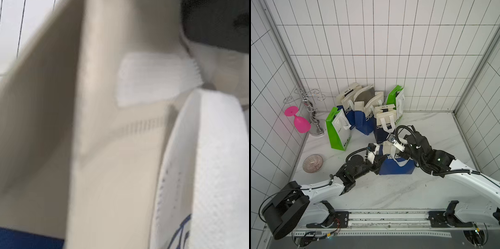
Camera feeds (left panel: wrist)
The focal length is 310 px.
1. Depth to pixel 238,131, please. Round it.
11 cm
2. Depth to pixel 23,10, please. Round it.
66 cm
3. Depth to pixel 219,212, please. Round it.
10 cm
